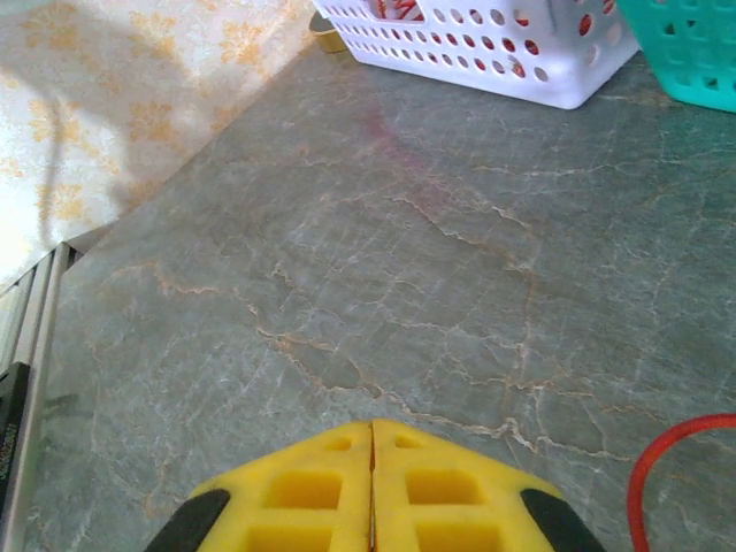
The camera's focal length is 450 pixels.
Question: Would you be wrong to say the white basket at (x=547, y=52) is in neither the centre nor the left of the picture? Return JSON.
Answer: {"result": "no"}

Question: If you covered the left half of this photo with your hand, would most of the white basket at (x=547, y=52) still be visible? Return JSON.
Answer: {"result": "yes"}

